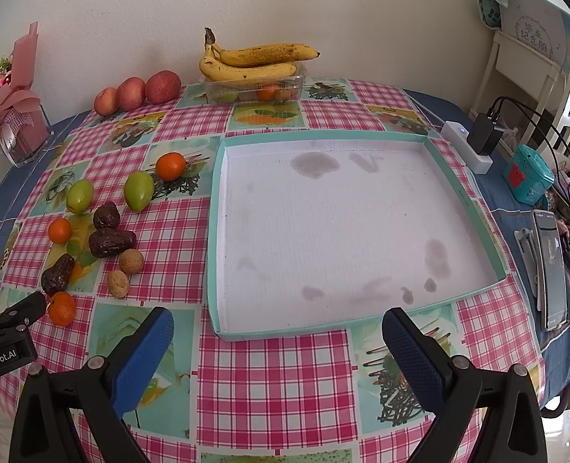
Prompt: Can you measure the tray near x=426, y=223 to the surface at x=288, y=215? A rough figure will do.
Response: They're about 161 mm apart.

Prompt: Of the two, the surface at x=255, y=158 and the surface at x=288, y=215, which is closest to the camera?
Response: It looks like the surface at x=288, y=215 is nearer.

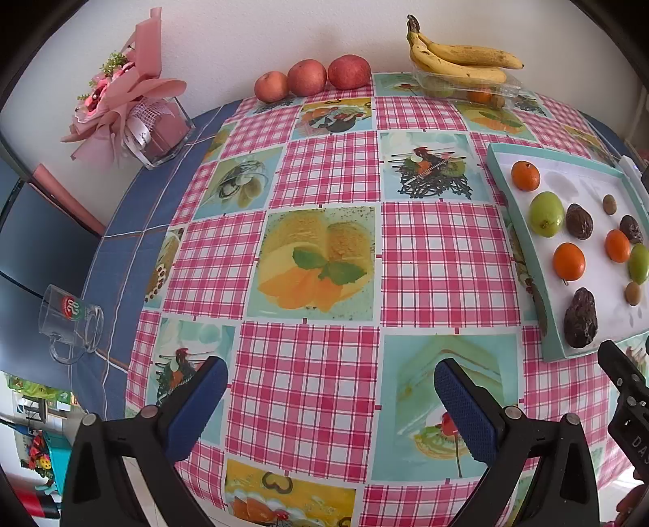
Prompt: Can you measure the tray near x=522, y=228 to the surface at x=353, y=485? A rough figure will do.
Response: They're about 254 mm apart.

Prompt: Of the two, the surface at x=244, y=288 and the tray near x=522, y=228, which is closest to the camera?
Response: It looks like the tray near x=522, y=228 is nearer.

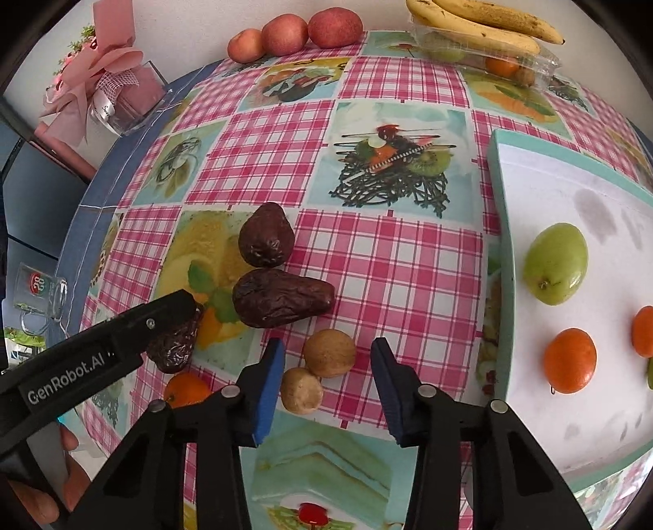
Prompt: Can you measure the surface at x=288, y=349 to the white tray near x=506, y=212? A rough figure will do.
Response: They're about 146 mm apart.

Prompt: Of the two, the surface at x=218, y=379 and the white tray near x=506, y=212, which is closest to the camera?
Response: It looks like the white tray near x=506, y=212 is nearer.

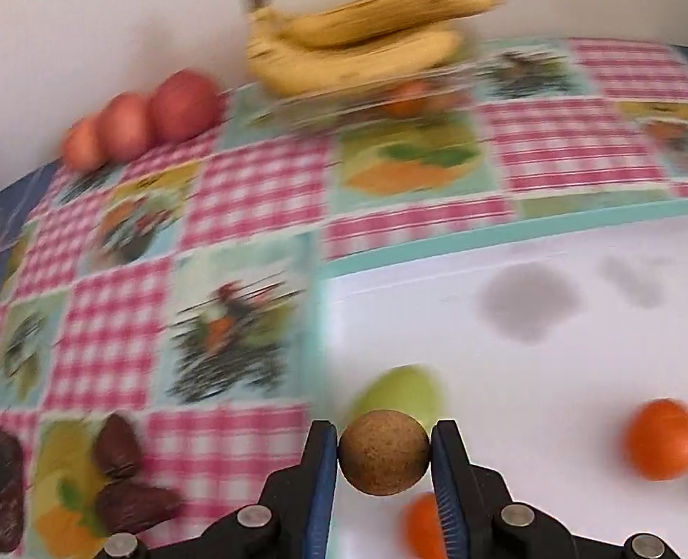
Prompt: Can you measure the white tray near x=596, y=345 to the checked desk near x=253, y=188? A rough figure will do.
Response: They're about 272 mm apart.

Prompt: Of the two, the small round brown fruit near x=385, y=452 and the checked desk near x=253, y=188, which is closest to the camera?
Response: It looks like the small round brown fruit is nearer.

